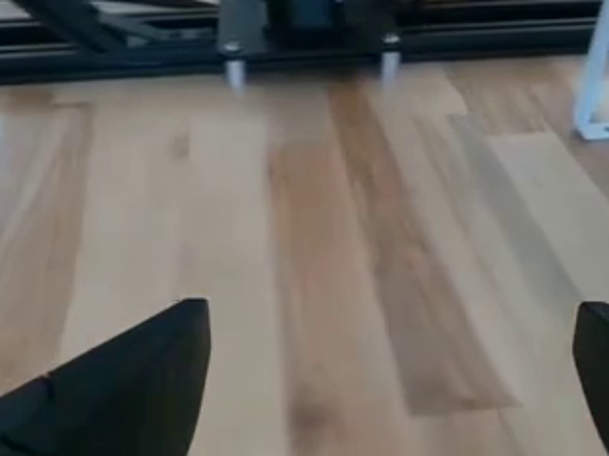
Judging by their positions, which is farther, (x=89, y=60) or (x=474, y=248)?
(x=89, y=60)

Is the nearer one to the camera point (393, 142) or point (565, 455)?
point (565, 455)

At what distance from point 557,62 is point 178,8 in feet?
0.979

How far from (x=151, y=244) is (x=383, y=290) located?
11.1 centimetres

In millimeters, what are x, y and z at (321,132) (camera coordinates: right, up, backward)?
(11, 57, -377)

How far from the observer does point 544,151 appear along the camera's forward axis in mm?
356

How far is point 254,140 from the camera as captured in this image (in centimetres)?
37.3

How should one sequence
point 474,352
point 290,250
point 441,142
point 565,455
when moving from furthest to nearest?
point 441,142, point 290,250, point 474,352, point 565,455

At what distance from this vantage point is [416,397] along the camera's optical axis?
0.229 meters

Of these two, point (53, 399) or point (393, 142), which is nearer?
point (53, 399)

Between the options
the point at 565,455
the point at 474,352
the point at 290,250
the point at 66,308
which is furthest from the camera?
the point at 290,250

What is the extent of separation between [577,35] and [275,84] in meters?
0.227

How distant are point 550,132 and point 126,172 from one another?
248 mm

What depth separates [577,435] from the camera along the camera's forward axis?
0.705ft

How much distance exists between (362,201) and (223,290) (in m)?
0.089

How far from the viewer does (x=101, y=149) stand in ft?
1.210

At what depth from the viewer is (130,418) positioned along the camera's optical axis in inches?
3.05

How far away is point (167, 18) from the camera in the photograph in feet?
1.566

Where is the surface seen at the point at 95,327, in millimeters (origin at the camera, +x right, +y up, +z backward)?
(-85, -40, -261)

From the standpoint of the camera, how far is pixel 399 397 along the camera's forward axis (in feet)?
0.754

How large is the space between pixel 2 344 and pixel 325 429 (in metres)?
0.134

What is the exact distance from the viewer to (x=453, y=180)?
1.100ft

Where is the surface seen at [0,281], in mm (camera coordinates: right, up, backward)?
(-134, -23, -285)
